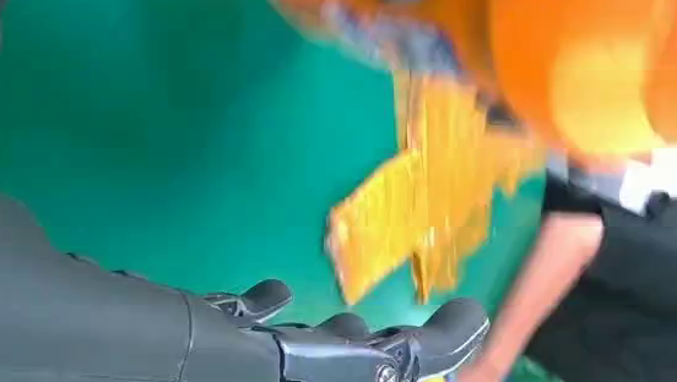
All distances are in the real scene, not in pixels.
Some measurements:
The direct distance between the spot at column 317, row 304 and the spot at column 499, row 340 works out to 19 in.
Measured from the camera, the spot at column 337, row 306 is 19 in away.
The distance of the spot at column 546, row 246 from the spot at column 606, row 342 is about 9 in.
The estimated depth of the spot at column 546, row 246 from the camera is 33 in.
In this photo, of the spot at column 606, row 342 and the spot at column 317, row 304, the more distant one is the spot at column 606, row 342.
The spot at column 499, row 340 lies at roughly 33 in from the camera.
Along the camera's viewing axis, the spot at column 628, row 339 is 34 in out.
Measured from the camera, the spot at column 487, row 366 is 33 in away.
